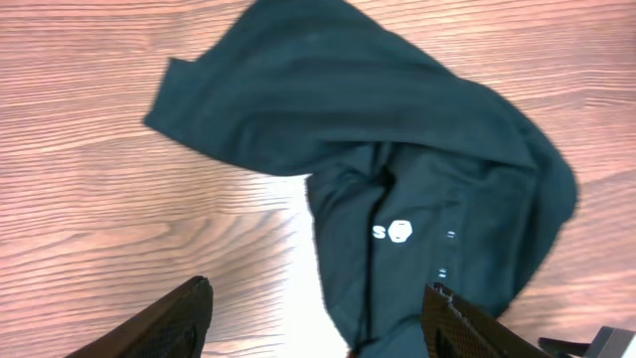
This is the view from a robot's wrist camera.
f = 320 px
### what side of the gripper is the small white logo at <400, 229> on, horizontally speaking, in this image?
right

### Within the camera frame, is the garment at <314, 97> situated up or down from the small white logo at <400, 229>?
up

